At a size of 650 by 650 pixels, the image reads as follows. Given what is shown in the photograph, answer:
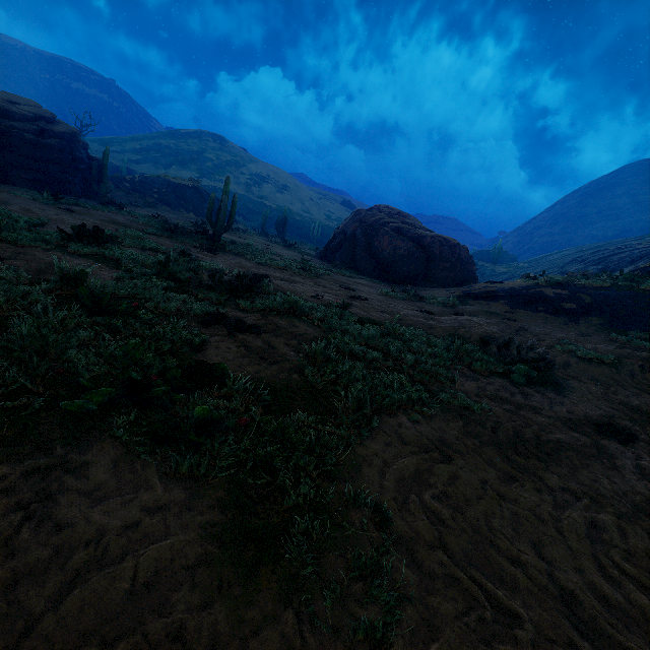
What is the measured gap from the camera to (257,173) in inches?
2857

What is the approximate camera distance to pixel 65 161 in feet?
65.1

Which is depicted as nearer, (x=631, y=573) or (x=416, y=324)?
(x=631, y=573)

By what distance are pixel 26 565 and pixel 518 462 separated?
150 inches

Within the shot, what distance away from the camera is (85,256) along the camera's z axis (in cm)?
687

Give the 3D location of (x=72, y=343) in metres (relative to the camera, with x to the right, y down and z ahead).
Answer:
(-2.44, 0.18, 3.15)

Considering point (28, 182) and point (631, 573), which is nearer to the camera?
point (631, 573)

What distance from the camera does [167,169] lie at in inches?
2420

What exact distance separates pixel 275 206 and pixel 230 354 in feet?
206

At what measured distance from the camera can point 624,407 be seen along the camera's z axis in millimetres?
5824

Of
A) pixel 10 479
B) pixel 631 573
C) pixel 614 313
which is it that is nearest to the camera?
pixel 10 479

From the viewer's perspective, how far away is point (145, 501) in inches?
71.9

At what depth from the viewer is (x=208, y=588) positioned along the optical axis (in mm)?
1488

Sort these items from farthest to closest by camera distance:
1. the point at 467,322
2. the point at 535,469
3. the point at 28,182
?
the point at 28,182
the point at 467,322
the point at 535,469

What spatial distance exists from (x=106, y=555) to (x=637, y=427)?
7013mm

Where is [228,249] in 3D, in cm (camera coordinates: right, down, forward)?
(-415, -324, 1391)

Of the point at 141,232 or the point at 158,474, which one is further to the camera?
the point at 141,232

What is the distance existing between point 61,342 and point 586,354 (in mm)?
10261

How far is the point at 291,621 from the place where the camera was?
1436 millimetres

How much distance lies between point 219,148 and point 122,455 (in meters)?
89.3

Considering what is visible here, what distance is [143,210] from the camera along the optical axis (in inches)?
971

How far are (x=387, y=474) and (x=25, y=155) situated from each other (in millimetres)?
24846

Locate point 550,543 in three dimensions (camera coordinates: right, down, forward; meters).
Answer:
(1.63, 1.58, 2.35)
